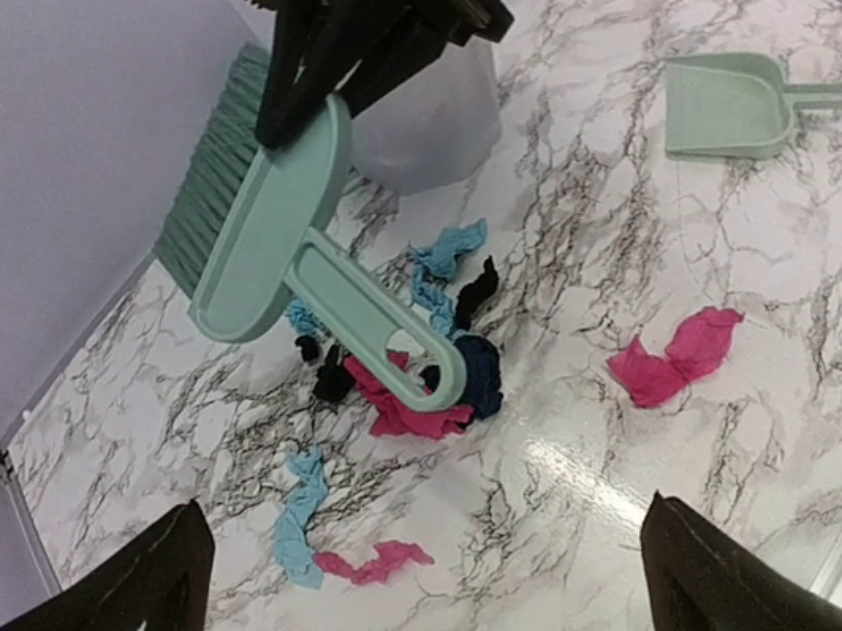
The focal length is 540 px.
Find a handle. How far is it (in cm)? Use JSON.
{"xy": [356, 310], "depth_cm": 16.7}
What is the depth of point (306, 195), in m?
0.19
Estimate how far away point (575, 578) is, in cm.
30.1
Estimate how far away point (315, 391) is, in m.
0.42
